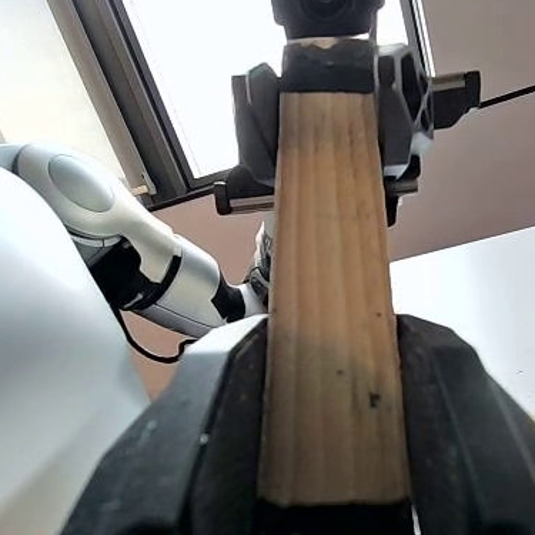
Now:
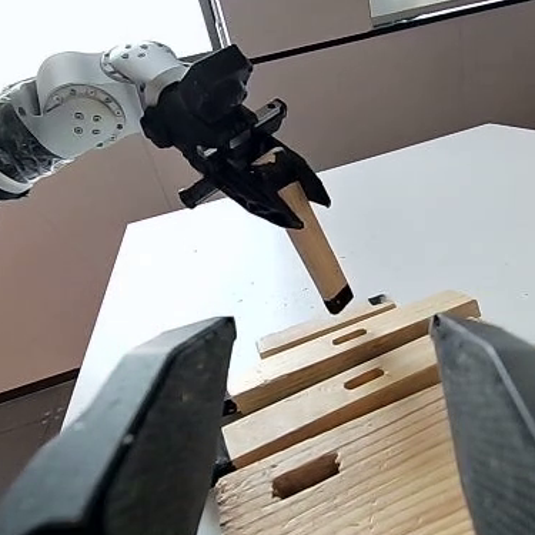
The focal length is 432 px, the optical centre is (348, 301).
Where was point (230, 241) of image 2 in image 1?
[438, 302]
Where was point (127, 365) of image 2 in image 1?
on the gripper
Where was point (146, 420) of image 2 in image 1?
on the gripper
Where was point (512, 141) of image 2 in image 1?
out of view
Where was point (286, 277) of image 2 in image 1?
[498, 351]
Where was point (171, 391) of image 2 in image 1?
on the gripper
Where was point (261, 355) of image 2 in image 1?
hidden
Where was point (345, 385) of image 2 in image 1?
out of view
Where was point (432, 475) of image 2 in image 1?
out of view
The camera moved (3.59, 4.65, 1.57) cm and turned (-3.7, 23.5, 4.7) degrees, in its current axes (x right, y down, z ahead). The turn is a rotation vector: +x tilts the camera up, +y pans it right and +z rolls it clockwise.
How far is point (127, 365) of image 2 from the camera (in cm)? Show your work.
In image 1: it moves with the camera, so can't triangulate
Depth: about 7.3 cm
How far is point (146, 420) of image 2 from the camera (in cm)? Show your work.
In image 1: it moves with the camera, so can't triangulate
Depth: about 6.4 cm
